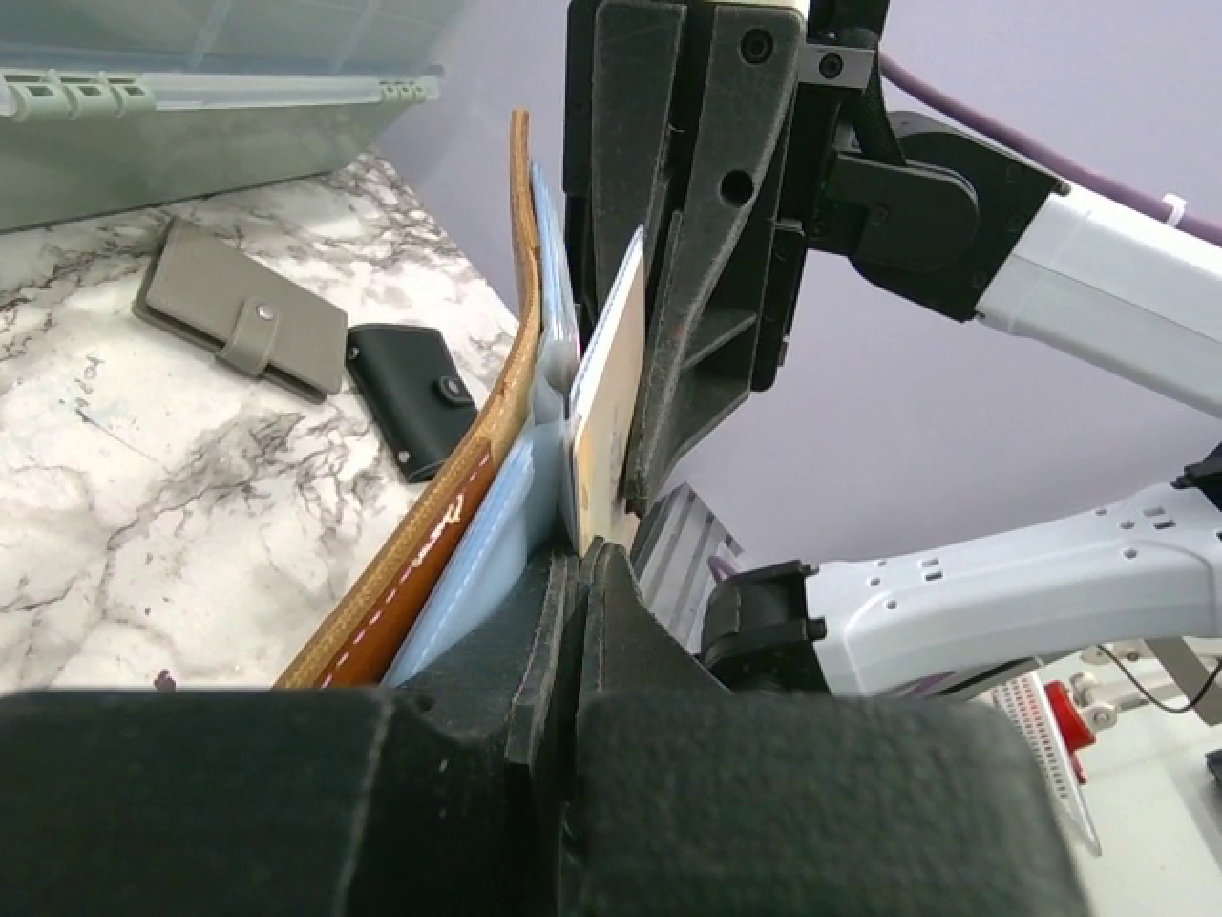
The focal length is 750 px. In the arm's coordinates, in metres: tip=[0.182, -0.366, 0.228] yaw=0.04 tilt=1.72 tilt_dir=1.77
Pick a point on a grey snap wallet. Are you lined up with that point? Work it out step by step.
Grey snap wallet: at (214, 297)
Where the gripper would land if lowered straight down: (118, 891)
Gap right in the picture ≈ -0.097 m (measured in the arm's xy plane; from this camera angle, the point appears right of the landing spot)
Gap up in the picture ≈ 0.251 m
Picture right, in the arm's axes = (cos(yaw), sin(yaw)) = (cos(0.04), sin(0.04)) = (0.999, 0.040)
Picture up, in the arm's axes = (-sin(yaw), cos(yaw)) = (-0.040, 0.999)
Move = gap right × picture right + gap up × picture up = -0.097 × (0.999, 0.040) + 0.251 × (-0.040, 0.999) = (-0.107, 0.247) m
Target = tip + move = (0.182, -0.366) + (-0.107, 0.247) = (0.075, -0.119) m
Distance to move = √((-0.107)² + 0.247²) = 0.269 m
Lined up (within 0.02 m)? 0.269 ≥ 0.02, so no
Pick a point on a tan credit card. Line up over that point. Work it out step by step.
Tan credit card: at (600, 405)
Where the gripper would land if lowered straight down: (118, 891)
Gap right in the picture ≈ -0.025 m (measured in the arm's xy plane; from this camera angle, the point appears right of the landing spot)
Gap up in the picture ≈ -0.002 m
Picture right, in the arm's axes = (cos(yaw), sin(yaw)) = (cos(0.04), sin(0.04)) = (0.999, 0.040)
Picture up, in the arm's axes = (-sin(yaw), cos(yaw)) = (-0.040, 0.999)
Move = gap right × picture right + gap up × picture up = -0.025 × (0.999, 0.040) + (-0.002) × (-0.040, 0.999) = (-0.025, -0.003) m
Target = tip + move = (0.182, -0.366) + (-0.025, -0.003) = (0.157, -0.369) m
Distance to move = √((-0.025)² + (-0.003)²) = 0.025 m
Lined up to begin with (within 0.02 m)? 0.025 ≥ 0.02, so no
